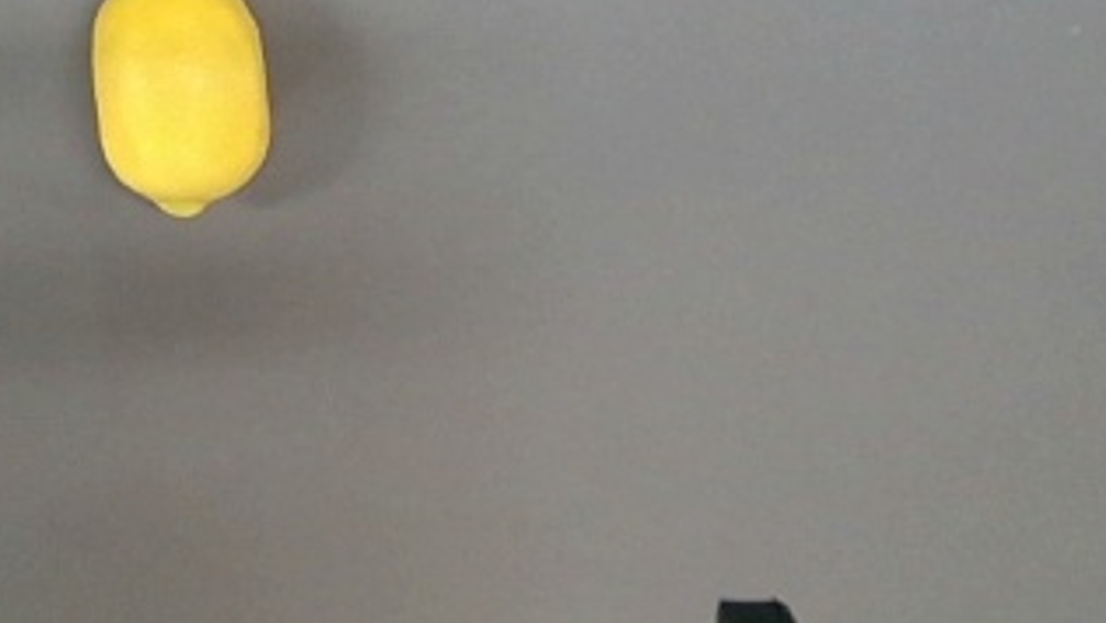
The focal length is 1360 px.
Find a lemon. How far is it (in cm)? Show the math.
Pixel: (183, 120)
Edges: (95, 94), (265, 75)
Apparent span = √((265 − 95)² + (94 − 75)²) = 171 px
Real span ≈ 5.8 cm
Distance from the camera = focal length × real span ÷ apparent span = 1360 × 5.8 ÷ 171 = 46.1 cm
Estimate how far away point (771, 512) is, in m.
0.537
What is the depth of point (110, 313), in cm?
52.9
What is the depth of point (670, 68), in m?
0.505
